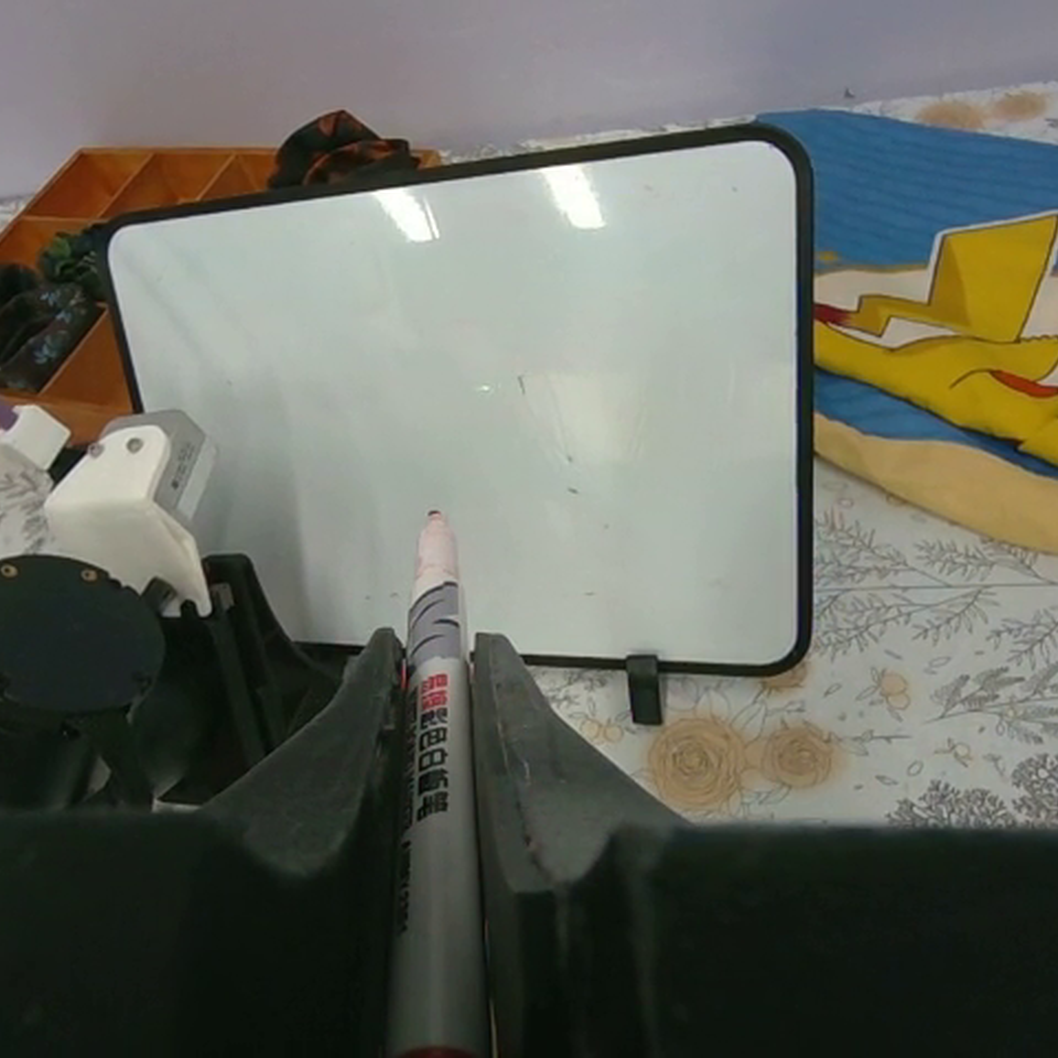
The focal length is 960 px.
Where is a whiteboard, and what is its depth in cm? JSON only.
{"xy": [490, 342], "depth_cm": 37.4}
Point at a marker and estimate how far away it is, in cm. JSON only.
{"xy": [437, 948], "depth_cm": 8.4}
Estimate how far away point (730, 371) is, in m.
0.348
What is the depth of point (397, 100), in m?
0.700
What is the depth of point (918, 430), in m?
0.447
